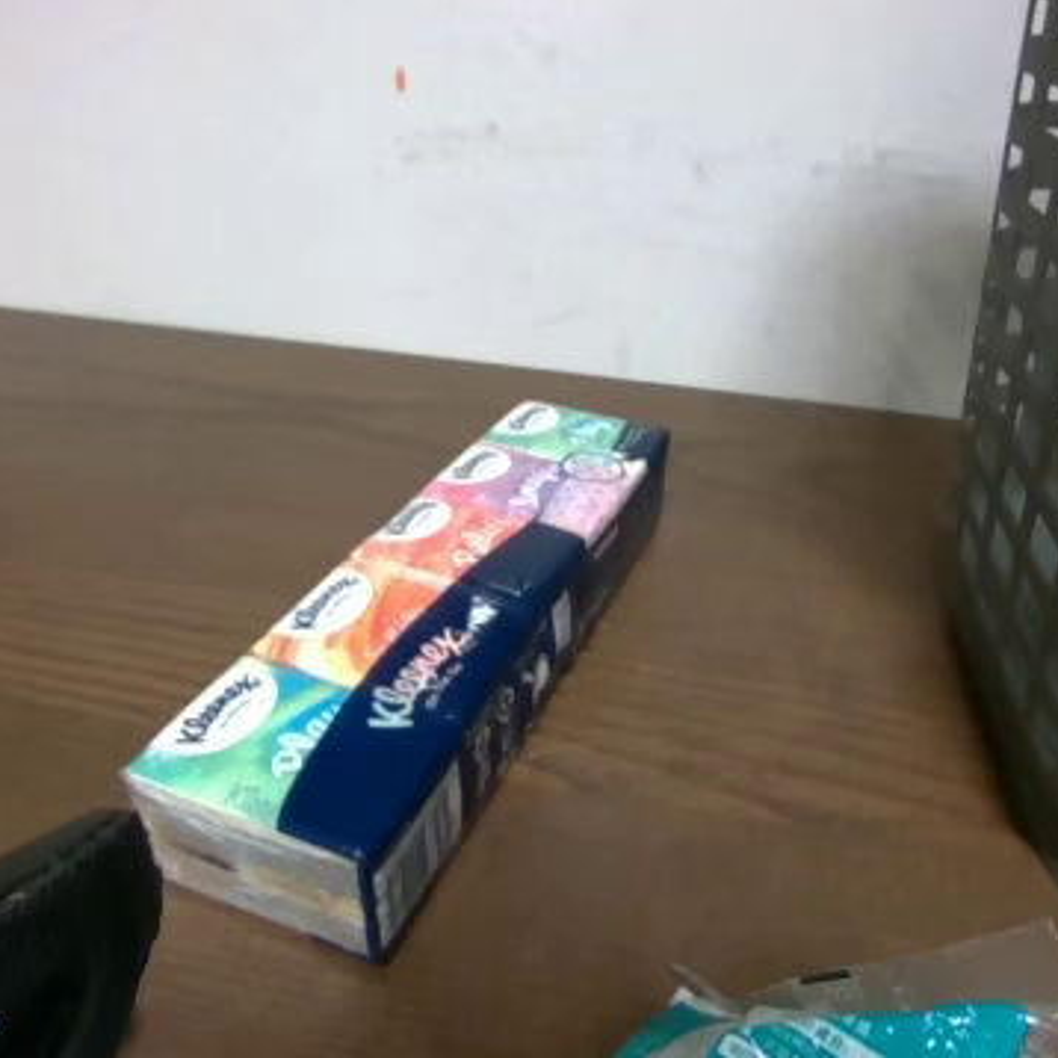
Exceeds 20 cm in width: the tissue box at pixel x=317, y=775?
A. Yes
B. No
B.
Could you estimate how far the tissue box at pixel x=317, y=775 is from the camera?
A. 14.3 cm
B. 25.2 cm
B.
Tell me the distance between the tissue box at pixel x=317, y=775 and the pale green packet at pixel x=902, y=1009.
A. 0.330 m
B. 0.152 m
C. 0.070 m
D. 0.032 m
B.
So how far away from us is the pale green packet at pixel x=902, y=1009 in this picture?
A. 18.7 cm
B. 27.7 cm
A.
